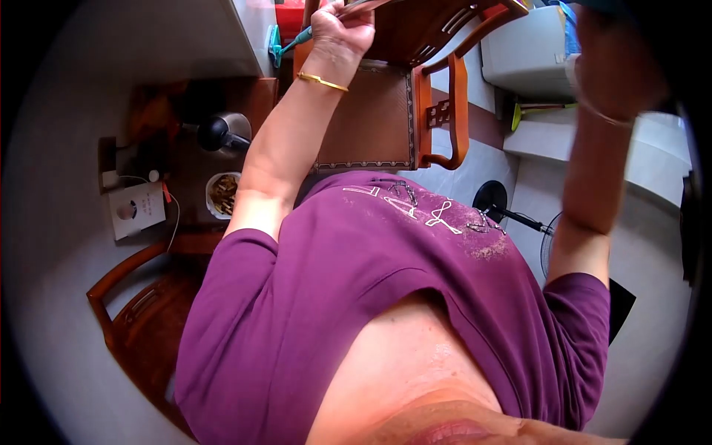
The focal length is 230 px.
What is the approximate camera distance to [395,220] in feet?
0.63

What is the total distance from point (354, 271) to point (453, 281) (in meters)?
0.08

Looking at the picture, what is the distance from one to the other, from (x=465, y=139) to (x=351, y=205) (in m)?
0.73

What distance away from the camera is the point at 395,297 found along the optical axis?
0.13 meters

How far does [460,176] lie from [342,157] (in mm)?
934

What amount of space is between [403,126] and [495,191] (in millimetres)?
1014

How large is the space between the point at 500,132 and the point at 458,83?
991 mm

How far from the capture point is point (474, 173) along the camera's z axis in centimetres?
140.2

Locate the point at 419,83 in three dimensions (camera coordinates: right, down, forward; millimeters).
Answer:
(317, -643, 829)

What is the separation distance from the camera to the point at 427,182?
134.2cm

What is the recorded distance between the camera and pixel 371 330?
0.449ft

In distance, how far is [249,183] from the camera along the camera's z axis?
25.5cm

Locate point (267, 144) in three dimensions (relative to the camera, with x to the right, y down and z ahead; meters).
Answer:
(-0.094, -0.100, 0.248)

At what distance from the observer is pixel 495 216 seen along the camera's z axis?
4.882ft

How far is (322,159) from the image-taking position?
890 millimetres

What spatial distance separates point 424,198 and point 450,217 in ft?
0.15

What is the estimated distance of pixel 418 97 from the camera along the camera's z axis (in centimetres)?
85.4

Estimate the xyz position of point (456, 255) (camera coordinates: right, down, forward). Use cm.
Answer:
(9.1, 2.3, 17.7)
